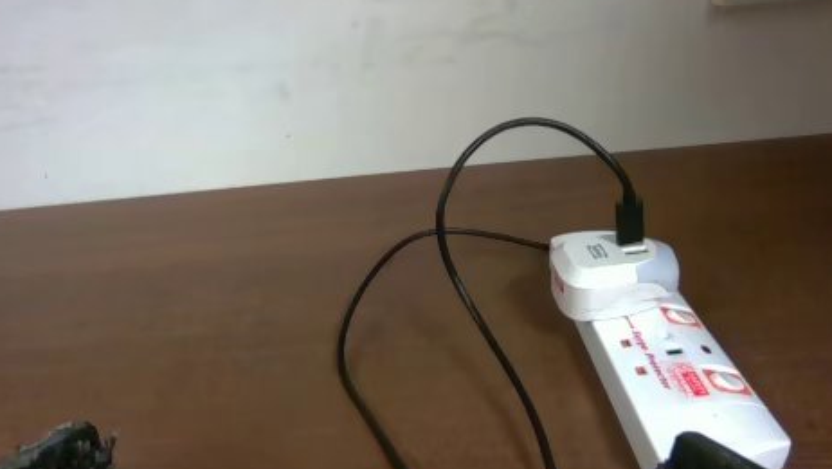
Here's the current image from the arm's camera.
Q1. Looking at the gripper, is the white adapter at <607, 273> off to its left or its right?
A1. Right.

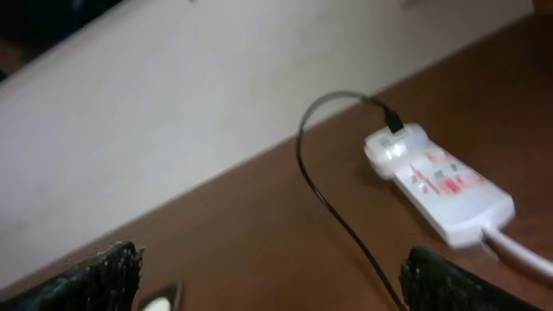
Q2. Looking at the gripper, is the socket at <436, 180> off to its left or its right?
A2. Right.

